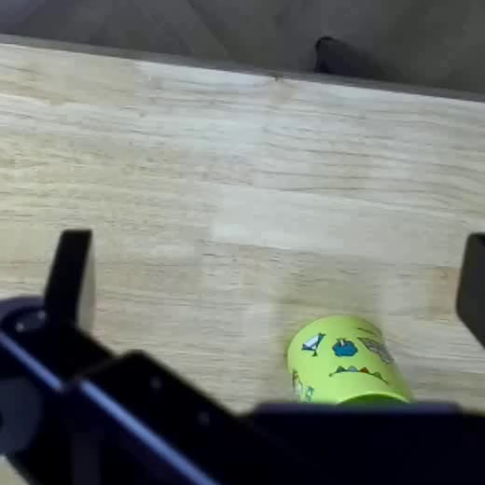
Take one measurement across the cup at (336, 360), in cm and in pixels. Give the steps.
Actual size ~ 8.4 cm
Endpoints: (287, 360), (394, 360)
Size in pixels = 394 - 287 = 107 px
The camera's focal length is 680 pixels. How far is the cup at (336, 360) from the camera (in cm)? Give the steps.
Depth = focal length * actual size / size in pixels = 680 * 8.4 / 107 = 53.4 cm
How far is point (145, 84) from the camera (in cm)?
49.3
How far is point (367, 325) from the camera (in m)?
0.57
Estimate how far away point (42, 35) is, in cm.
142.1
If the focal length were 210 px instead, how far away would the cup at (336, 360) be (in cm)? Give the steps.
Depth = focal length * actual size / size in pixels = 210 * 8.4 / 107 = 16.5 cm
